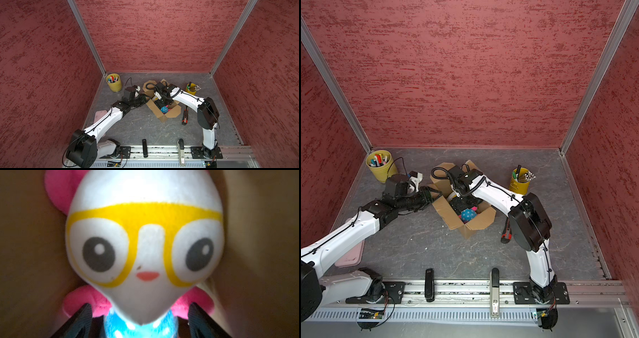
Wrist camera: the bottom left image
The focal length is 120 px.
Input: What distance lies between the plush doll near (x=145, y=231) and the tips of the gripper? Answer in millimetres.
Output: Approximately 64 mm.
